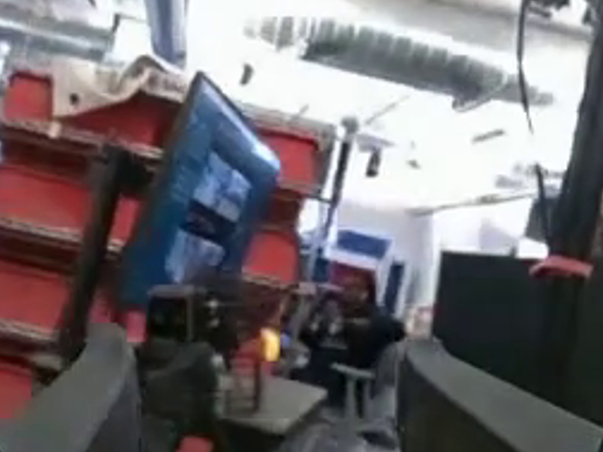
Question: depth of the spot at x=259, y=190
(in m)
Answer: 1.83

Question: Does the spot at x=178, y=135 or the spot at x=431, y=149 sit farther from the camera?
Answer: spot at x=431, y=149

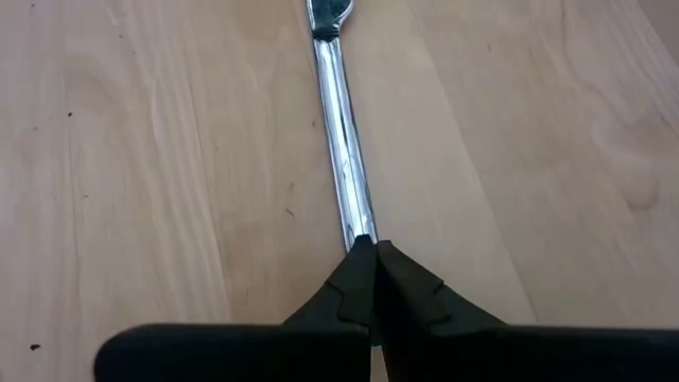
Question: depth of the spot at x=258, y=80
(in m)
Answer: 0.13

